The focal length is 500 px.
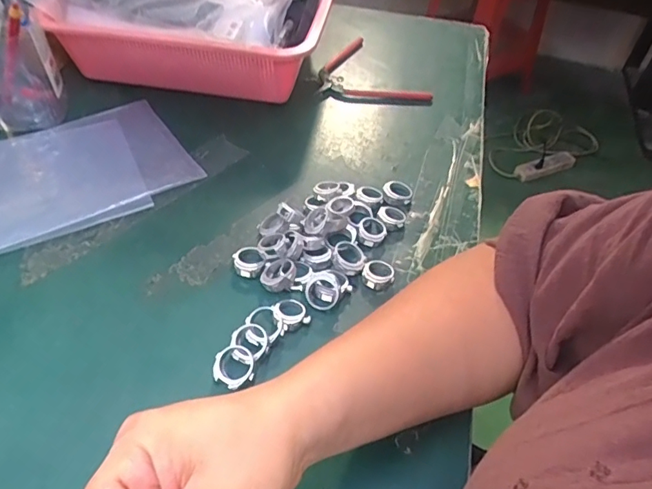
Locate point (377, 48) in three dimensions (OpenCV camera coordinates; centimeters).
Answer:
(6.7, -25.2, 64.4)

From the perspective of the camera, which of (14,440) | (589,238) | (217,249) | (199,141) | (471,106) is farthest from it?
(471,106)

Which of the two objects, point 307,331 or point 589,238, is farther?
point 307,331

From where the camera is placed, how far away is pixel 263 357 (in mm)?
357

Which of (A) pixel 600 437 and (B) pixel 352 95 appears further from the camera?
(B) pixel 352 95

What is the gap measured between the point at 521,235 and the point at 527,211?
2.1 cm

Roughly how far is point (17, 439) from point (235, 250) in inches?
7.79

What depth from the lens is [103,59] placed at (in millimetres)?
538

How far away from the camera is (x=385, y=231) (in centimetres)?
43.6

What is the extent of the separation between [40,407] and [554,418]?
306 millimetres

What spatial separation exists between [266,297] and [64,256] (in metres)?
0.172

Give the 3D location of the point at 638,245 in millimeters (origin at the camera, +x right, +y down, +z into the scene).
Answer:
(142, 0, 227)

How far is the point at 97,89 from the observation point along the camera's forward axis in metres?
0.556

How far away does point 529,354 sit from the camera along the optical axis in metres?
0.295

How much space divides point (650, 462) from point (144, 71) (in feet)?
1.810

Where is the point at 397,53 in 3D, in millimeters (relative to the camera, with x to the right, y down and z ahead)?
(91, -242, 636)

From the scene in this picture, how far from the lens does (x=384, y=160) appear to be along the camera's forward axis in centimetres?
51.2

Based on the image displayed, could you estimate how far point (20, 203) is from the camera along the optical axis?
0.436 meters

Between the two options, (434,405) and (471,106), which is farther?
(471,106)

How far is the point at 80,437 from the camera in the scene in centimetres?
31.6

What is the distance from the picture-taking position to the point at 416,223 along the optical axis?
1.500 feet

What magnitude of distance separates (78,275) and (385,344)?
0.263m

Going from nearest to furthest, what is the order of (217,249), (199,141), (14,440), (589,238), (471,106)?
(589,238) → (14,440) → (217,249) → (199,141) → (471,106)
